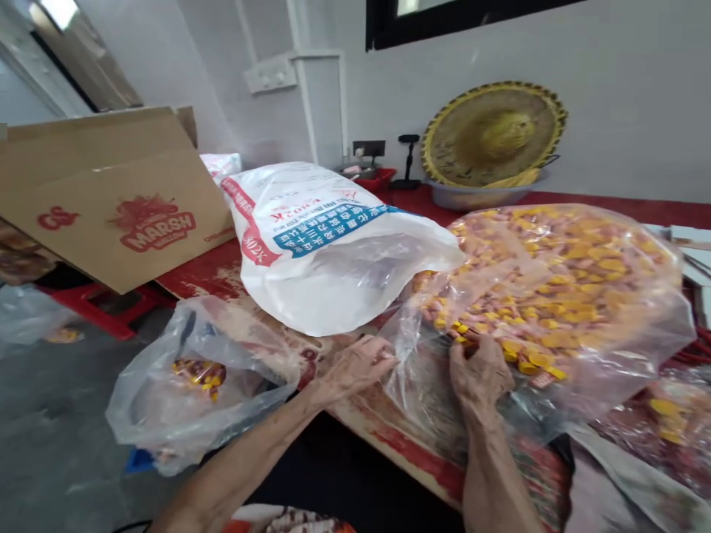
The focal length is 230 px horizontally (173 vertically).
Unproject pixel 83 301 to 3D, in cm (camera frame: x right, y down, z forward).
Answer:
(-132.7, 23.2, 88.6)

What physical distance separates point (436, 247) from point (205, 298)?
1.890 feet

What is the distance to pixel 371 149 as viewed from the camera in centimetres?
117.4

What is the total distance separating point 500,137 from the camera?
0.751m

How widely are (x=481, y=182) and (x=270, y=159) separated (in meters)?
1.088

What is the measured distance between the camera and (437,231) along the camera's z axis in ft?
1.834

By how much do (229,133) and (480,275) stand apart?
1.701 metres

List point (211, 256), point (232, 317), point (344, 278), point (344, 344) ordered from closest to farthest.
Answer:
point (344, 344)
point (232, 317)
point (344, 278)
point (211, 256)

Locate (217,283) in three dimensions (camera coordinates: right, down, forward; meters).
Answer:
(-0.409, 0.069, 0.617)

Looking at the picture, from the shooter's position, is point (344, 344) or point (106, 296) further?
point (106, 296)

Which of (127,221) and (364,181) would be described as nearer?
(127,221)

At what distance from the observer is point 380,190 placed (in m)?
1.153

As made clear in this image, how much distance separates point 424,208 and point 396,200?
153 mm

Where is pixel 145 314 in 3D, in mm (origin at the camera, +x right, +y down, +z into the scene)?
(-1211, 369, 1118)

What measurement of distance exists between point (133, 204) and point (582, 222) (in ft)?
3.490

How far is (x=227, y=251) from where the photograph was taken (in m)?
0.763

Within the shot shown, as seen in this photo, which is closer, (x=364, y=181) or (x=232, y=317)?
(x=232, y=317)

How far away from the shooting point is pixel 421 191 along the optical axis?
1.195 metres

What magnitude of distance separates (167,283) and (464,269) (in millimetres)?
842

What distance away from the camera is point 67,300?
0.835 meters

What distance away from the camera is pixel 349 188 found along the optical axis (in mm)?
696

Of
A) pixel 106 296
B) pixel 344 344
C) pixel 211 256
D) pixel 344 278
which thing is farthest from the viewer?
pixel 106 296

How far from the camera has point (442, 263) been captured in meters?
0.550
